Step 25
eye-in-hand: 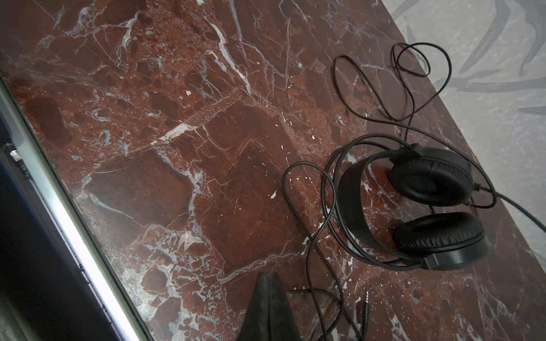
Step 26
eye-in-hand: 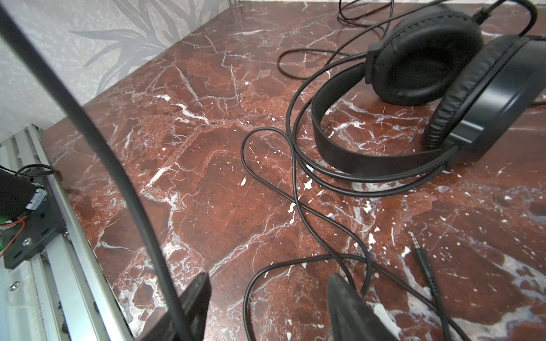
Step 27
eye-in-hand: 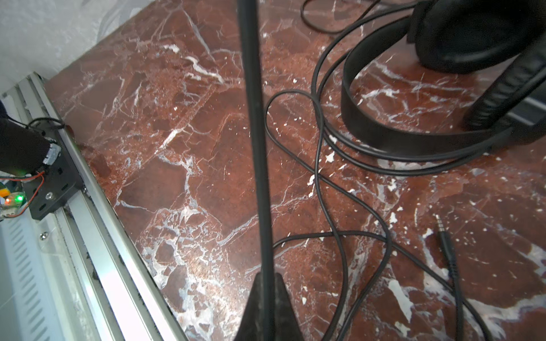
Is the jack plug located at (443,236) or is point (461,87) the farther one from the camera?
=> point (461,87)
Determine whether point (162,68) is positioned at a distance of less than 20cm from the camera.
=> no
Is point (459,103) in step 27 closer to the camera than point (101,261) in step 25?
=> no
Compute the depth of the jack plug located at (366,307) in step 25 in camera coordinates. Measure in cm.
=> ~26.2cm
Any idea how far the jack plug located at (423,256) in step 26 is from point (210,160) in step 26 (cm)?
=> ~26.4cm
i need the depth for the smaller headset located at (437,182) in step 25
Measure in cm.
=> ~29.5cm
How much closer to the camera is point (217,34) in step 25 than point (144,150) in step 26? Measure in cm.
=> 5.1cm
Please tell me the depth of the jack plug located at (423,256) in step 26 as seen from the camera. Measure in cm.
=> ~16.1cm
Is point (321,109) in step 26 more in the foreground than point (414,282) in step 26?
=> no
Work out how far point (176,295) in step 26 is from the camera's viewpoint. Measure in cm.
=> ~6.3cm
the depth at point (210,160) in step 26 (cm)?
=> ~28.9cm
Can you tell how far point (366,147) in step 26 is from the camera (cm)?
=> ~24.3cm
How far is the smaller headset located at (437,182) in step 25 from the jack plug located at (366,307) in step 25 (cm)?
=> ~20.5cm
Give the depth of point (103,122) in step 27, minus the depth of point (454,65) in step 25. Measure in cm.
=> -14.1cm
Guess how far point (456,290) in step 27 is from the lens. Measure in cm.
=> ~14.8cm
